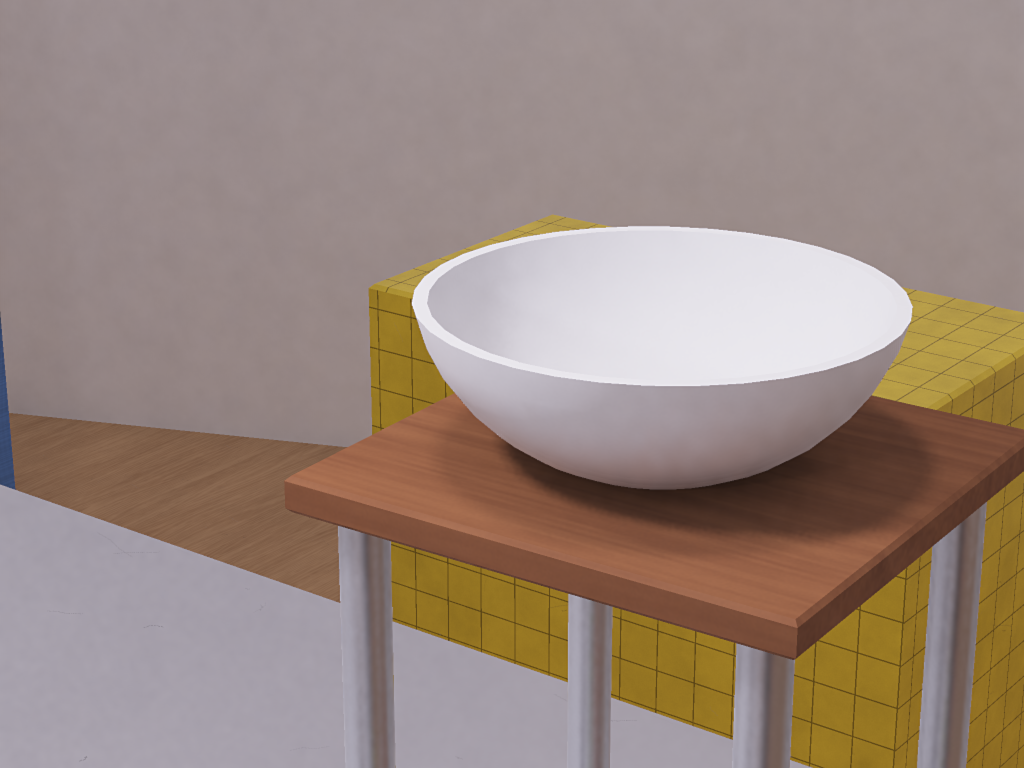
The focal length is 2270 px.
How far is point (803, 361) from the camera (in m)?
0.483
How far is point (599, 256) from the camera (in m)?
0.502
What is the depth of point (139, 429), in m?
3.632
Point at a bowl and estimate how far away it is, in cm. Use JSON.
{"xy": [661, 333], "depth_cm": 50.0}
